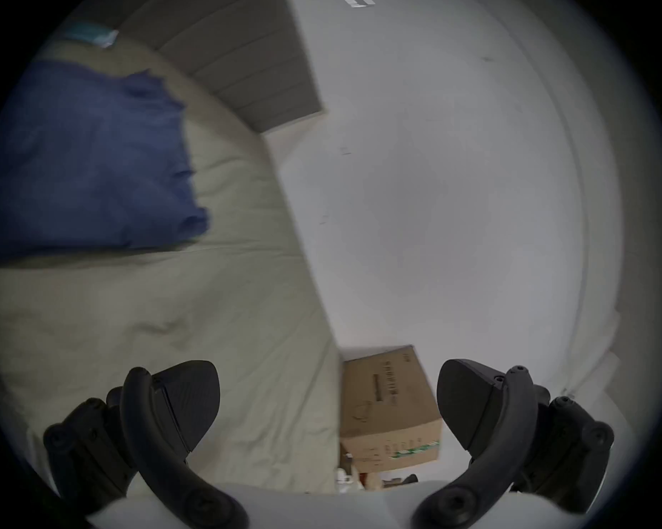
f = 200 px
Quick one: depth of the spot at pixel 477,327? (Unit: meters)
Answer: 1.095 meters
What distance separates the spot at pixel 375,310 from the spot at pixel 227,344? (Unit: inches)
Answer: 37.7 inches
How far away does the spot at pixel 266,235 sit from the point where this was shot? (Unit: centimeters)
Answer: 60.2 centimeters
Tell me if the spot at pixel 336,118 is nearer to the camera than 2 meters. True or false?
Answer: true
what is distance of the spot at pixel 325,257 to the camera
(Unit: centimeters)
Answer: 112.0 centimeters
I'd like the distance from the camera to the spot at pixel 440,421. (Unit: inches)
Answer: 25.1 inches
